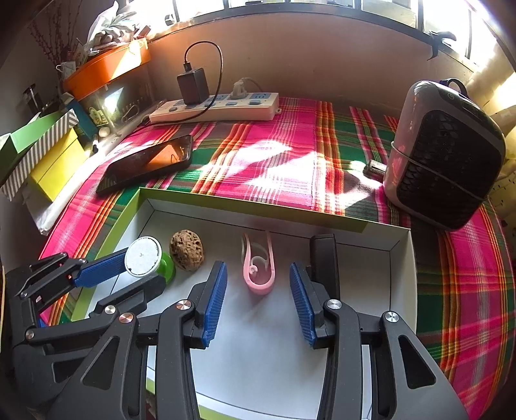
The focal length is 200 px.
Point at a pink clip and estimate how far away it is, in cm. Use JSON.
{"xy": [258, 268], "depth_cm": 13.6}
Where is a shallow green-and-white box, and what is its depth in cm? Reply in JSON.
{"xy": [258, 369], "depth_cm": 10.6}
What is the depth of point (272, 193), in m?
0.194
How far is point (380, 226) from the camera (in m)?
0.123
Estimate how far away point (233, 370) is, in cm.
10.6
